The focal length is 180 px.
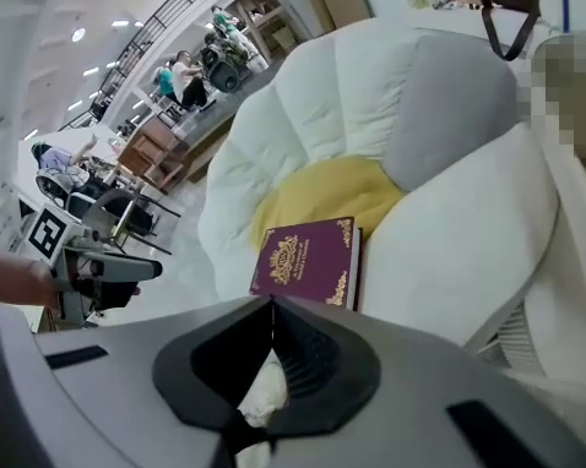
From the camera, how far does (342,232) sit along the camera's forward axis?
0.316 metres

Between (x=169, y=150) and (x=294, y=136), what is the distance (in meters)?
1.897

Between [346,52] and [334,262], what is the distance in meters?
0.527

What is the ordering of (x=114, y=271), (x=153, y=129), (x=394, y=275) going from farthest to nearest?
(x=153, y=129), (x=394, y=275), (x=114, y=271)

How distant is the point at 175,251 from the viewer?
1.236 metres

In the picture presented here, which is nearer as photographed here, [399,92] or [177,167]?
[399,92]

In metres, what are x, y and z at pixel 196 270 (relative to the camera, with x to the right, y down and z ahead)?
(-0.552, 0.224, 1.001)

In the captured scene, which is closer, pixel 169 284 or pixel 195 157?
pixel 169 284

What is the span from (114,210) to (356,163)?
188.6 centimetres

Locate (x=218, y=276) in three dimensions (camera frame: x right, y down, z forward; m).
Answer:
(-0.227, 0.136, 0.552)

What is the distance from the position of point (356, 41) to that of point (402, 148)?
314 mm

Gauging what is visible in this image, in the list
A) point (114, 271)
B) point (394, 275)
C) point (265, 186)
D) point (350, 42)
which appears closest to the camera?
point (114, 271)

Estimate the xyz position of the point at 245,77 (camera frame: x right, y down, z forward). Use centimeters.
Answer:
(-59.6, -205.9, 188.4)

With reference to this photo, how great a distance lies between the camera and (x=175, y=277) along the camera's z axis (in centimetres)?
109.2

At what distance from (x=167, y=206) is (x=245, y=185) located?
1.744 metres

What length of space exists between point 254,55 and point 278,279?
9.701 feet

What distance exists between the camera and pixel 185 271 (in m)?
1.058

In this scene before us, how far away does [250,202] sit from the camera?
578 mm

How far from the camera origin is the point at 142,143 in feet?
4.589

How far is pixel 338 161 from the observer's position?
50.0 centimetres

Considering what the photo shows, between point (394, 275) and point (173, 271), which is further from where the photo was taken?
point (173, 271)

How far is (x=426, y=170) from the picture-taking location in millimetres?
300

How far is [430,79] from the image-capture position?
9.41 inches
